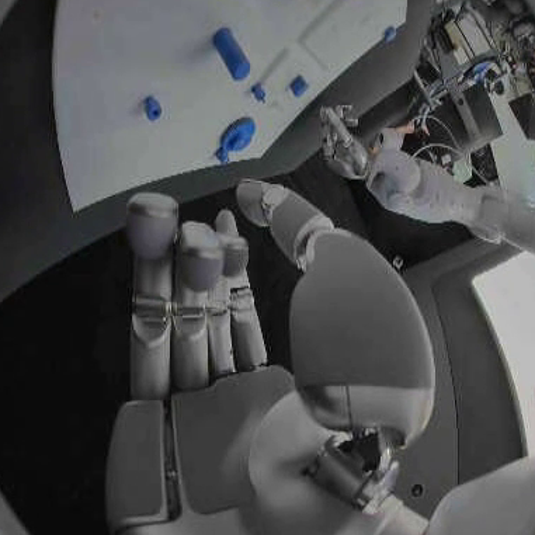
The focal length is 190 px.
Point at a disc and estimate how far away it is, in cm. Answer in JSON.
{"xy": [233, 138], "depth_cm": 25.8}
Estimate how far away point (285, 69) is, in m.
0.19
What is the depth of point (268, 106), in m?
0.25
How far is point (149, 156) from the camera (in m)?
0.19
